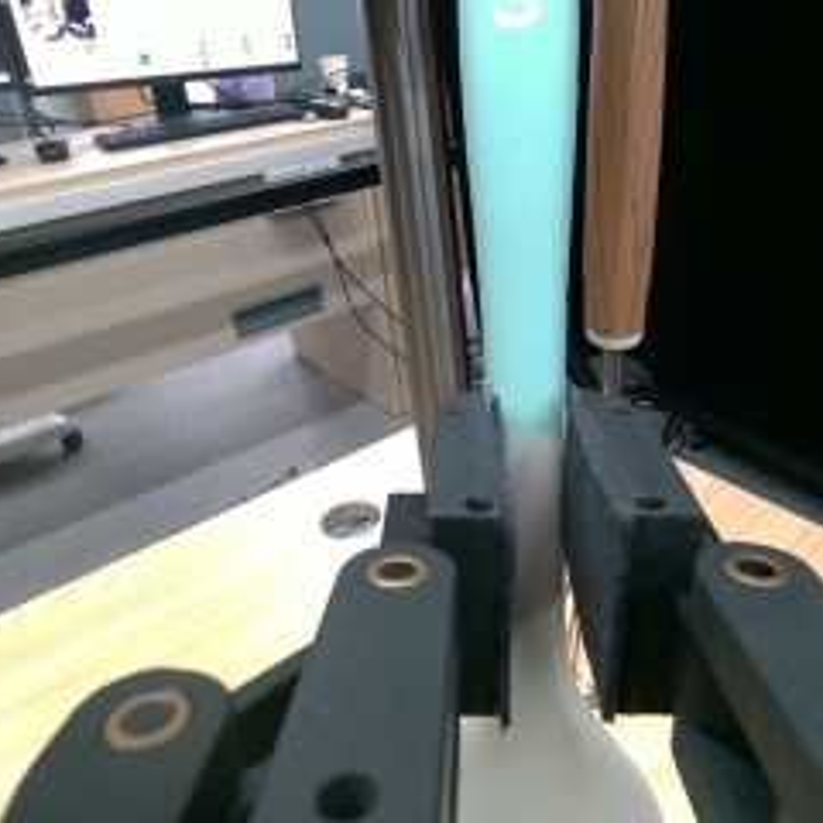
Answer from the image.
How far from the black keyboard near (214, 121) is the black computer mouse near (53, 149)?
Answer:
That's roughly 0.331 m.
